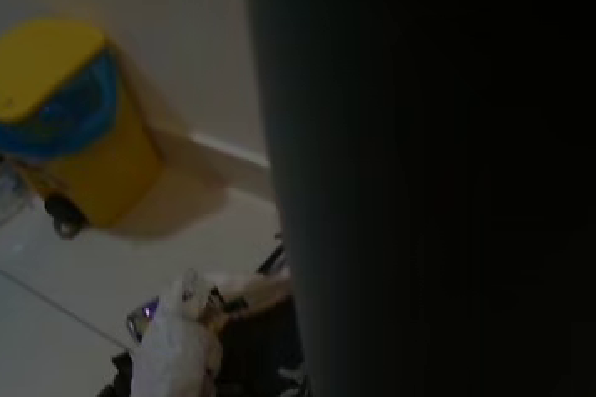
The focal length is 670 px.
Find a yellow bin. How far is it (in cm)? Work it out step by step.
Location: (42, 92)
Opposite edges: (17, 162), (118, 74)
Span in the image = sqrt((118 - 17)^2 + (162 - 74)^2) = 134 px
Real span ≈ 16.9 cm
Distance from the camera = focal length * real span / span in the image = 670 * 16.9 / 134 = 84.5 cm
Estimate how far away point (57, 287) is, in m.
0.864
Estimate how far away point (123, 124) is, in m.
0.857
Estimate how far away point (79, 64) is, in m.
0.794
